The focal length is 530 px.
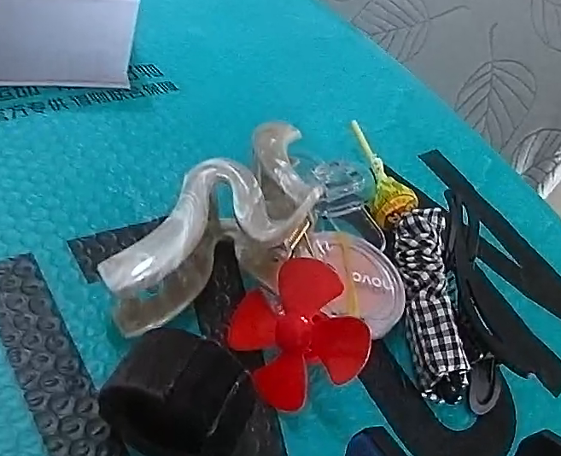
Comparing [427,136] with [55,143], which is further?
[427,136]

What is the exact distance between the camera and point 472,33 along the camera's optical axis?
528 millimetres

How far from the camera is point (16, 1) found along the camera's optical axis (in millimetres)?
225

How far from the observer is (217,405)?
0.14 m

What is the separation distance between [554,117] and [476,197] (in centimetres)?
22.7

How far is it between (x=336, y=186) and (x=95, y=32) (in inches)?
5.92

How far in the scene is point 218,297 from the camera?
210mm

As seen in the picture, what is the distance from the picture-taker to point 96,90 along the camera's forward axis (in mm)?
279

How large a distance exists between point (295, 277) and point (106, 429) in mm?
85

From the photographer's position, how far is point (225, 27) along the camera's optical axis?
15.34 inches

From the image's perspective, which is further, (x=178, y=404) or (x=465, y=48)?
(x=465, y=48)

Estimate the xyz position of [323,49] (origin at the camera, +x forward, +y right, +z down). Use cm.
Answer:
(42.0, 4.2, -14.7)

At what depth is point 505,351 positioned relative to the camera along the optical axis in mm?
215

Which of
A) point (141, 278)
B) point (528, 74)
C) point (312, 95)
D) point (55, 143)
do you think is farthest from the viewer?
point (528, 74)

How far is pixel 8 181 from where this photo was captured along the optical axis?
0.686 ft

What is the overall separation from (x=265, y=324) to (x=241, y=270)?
0.04 meters

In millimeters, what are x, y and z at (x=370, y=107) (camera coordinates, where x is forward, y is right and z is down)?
(378, 69, -88)

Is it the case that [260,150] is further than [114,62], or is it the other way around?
[114,62]

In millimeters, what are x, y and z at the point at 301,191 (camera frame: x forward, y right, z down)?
(205, 9, -14)

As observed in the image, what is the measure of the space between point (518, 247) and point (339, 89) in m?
0.17

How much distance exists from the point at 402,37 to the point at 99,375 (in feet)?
1.71

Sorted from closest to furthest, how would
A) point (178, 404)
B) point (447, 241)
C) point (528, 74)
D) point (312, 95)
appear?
1. point (178, 404)
2. point (447, 241)
3. point (312, 95)
4. point (528, 74)

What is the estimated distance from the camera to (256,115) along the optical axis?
314 millimetres
